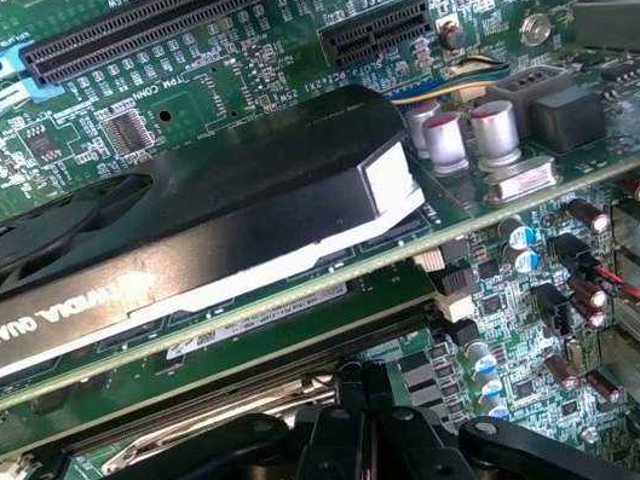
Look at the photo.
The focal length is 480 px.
> What is the distance between the camera and the surface at (x=449, y=57), in centimeters? No need to be exact.
12 centimeters
> Can you tell if the surface at (x=17, y=389) is closer to the camera than the surface at (x=351, y=30)? Return a boolean.
true
> Compute the depth of the surface at (x=485, y=275) in camera coordinates. (Unit: centimeters) No need to be exact.
16 centimeters
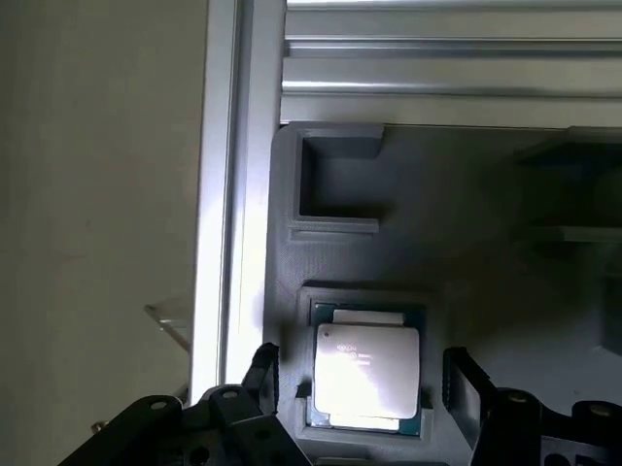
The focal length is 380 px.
> What is the distance between the camera and the surface at (x=389, y=123), in centimeters? No need to be exact.
17 centimeters
> Can you tell if the surface at (x=300, y=316) is closer to the camera than the surface at (x=130, y=233)? Return a boolean.
true
> Compute the depth of the surface at (x=332, y=421) in camera coordinates. (Unit: centimeters) No need to be exact.
16 centimeters
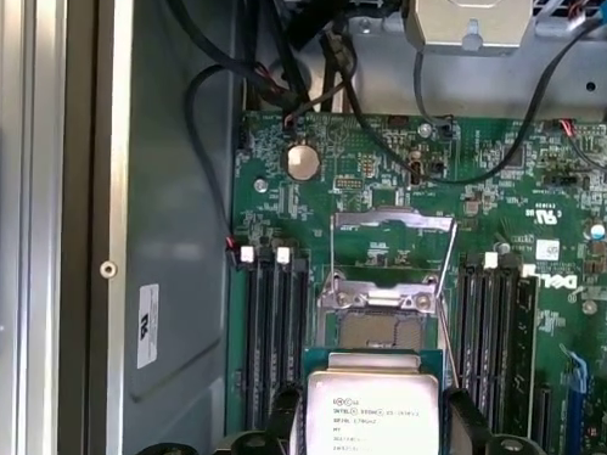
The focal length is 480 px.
> What is the distance between the camera and the surface at (x=335, y=196), in centimeters? No need to be exact.
28 centimeters
> Can you tell if the surface at (x=563, y=358) is closer to the camera than the surface at (x=162, y=32)? Return a boolean.
false
> Compute the depth of the surface at (x=191, y=346) in camera coordinates. (Unit: centimeters) No need to be exact.
23 centimeters
